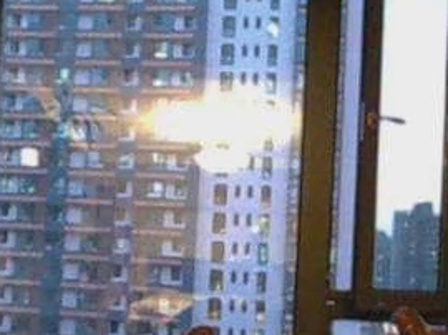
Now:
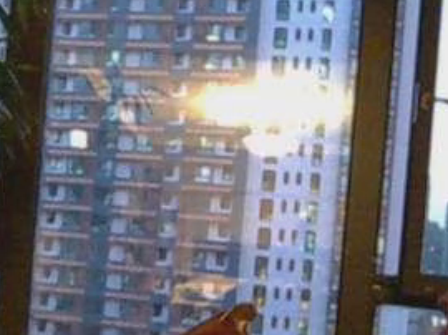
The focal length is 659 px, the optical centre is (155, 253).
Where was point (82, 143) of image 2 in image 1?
[33, 161]
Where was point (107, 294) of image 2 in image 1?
[62, 313]
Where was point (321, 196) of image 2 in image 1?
[272, 208]
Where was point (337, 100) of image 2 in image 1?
[285, 114]
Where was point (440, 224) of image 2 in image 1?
[387, 233]
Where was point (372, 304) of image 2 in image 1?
[327, 318]
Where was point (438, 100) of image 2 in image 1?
[384, 118]
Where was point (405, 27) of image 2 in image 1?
[349, 46]
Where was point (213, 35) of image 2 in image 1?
[161, 52]
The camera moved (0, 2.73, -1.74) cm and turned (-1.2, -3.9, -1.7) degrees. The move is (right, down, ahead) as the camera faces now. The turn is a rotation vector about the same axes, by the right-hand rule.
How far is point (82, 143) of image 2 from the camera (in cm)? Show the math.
Same point in image 1: (33, 161)
Lens distortion: small
With the camera's turn undone = (33, 161) rotated by (1.2, 3.9, 1.7) degrees = (82, 145)
Shift in y = 145 − 143 = 2 px, too small to triangulate
Depth by eye ≈ 239.6 cm
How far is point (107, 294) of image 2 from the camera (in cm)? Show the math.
Same point in image 1: (62, 313)
Lens distortion: small
With the camera's turn undone = (62, 313) rotated by (1.2, 3.9, 1.7) degrees = (106, 297)
Shift in y = 297 − 294 = 3 px, too small to triangulate
Depth by eye ≈ 238.8 cm
